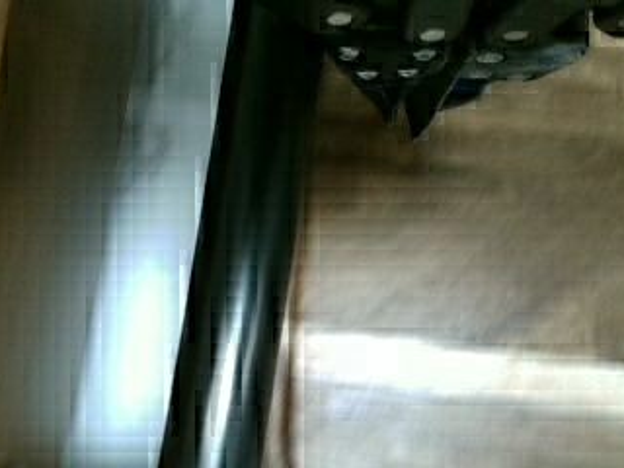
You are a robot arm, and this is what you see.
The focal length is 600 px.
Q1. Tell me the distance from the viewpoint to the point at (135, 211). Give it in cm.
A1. 19.7 centimeters.

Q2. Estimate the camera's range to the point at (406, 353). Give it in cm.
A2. 19.4 centimeters.

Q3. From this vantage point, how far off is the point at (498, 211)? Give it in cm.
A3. 19.9 centimeters.

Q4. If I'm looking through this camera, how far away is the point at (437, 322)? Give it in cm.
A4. 19.5 centimeters.

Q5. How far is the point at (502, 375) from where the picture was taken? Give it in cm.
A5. 19.4 centimeters.

